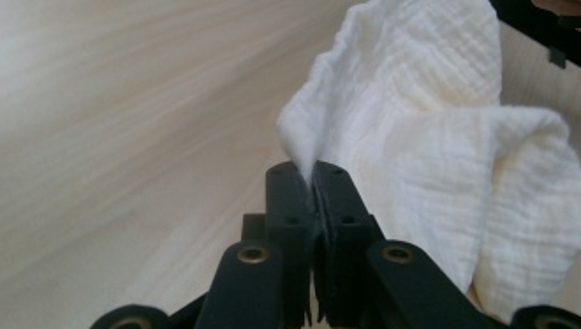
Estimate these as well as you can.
For the surface at x=194, y=21 versus the surface at x=90, y=199, closer to the camera is the surface at x=90, y=199.
For the surface at x=154, y=109 versus the surface at x=264, y=94, closer to the camera is the surface at x=154, y=109.
For the surface at x=155, y=233 versus the surface at x=550, y=254, closer to the camera is the surface at x=155, y=233.
The scene depth at the surface at x=88, y=315 is 14.7 cm.
The distance from the surface at x=550, y=254 to the surface at x=154, y=109 is 23.2 cm.
Measured point to point, the surface at x=90, y=199 and the surface at x=264, y=94 are 13.6 cm apart.
Straight-line distance, the surface at x=88, y=315 to the surface at x=194, y=21: 22.5 cm.
